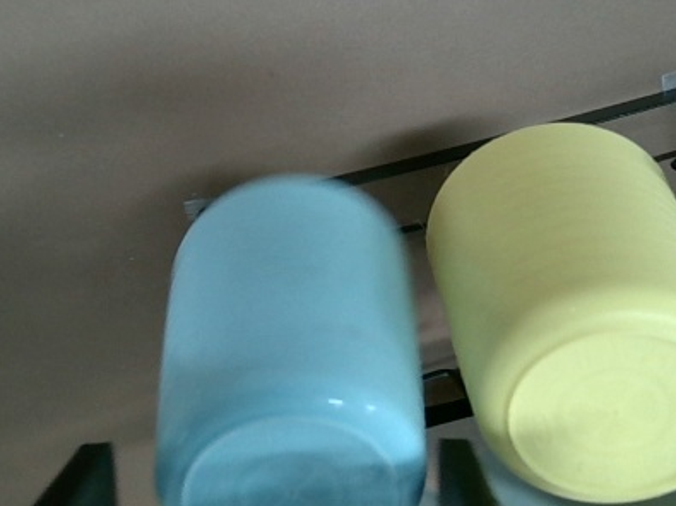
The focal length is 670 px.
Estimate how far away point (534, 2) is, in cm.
26.5
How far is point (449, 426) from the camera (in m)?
0.320
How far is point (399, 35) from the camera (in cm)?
26.5
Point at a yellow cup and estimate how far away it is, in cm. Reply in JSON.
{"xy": [589, 308], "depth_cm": 12.9}
